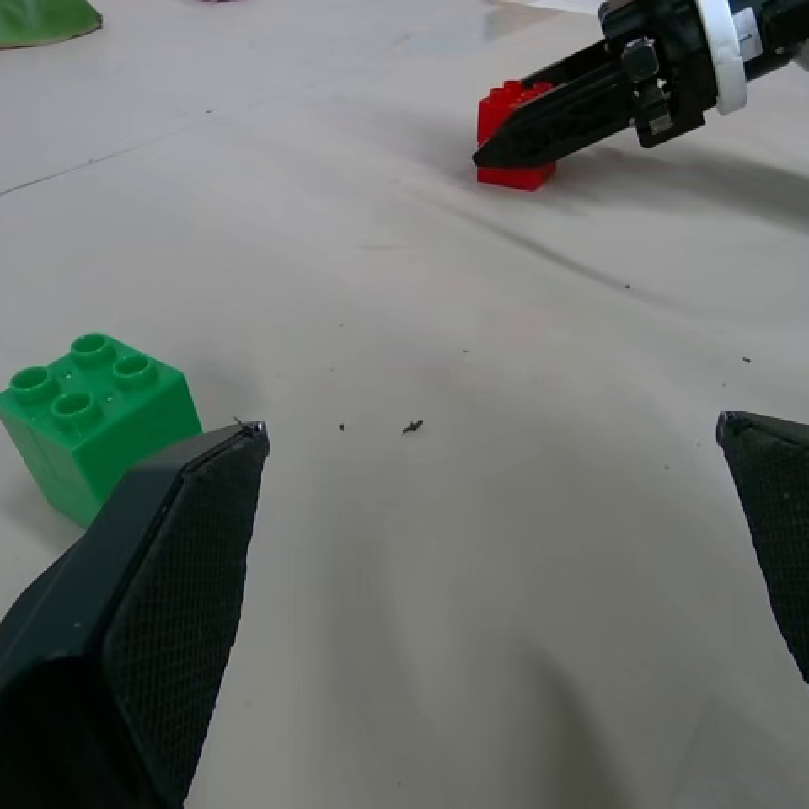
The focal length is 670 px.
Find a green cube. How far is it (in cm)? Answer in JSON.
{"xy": [90, 413], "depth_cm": 14.5}
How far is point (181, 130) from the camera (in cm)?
38.5
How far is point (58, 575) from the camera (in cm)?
6.2
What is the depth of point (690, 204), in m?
0.310
